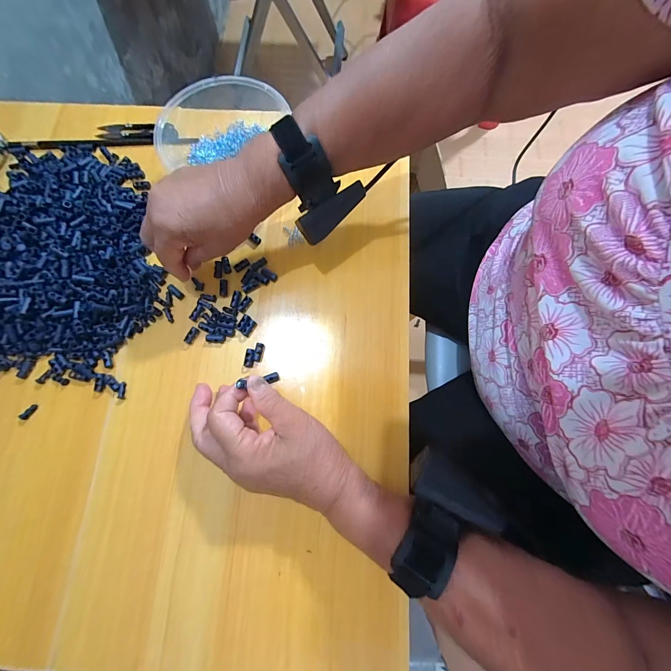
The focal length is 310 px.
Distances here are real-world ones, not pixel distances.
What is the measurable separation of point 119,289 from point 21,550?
25.7 centimetres

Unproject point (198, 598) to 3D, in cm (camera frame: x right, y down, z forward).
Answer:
(-12.1, 23.2, 27.1)

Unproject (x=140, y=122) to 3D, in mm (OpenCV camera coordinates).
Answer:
(-247, -269, 390)

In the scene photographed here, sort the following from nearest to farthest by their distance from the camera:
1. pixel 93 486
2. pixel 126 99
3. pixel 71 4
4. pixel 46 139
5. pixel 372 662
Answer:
pixel 372 662 → pixel 93 486 → pixel 46 139 → pixel 71 4 → pixel 126 99

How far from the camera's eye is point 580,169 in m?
0.19

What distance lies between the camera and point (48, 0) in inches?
21.29

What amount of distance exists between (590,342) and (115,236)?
0.44m

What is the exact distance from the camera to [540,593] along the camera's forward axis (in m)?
0.20

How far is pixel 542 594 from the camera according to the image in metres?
0.20

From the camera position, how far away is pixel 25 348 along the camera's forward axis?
1.045ft

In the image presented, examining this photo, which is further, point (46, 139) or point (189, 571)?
point (46, 139)

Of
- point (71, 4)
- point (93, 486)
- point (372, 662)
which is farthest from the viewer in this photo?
point (71, 4)

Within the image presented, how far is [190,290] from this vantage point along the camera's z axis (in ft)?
1.12

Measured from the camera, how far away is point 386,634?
0.28 meters

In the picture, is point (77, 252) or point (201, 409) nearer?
point (201, 409)

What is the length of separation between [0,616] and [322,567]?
0.920 ft

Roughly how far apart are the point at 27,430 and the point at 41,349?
0.265 feet

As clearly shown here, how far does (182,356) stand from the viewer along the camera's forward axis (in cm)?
32.3

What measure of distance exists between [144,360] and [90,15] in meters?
0.76

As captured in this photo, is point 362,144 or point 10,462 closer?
point 362,144

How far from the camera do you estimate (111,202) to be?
0.35m

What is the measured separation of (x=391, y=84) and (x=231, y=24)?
1.49 m

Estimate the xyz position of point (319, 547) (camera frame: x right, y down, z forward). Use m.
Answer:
(-0.015, 0.191, 0.278)
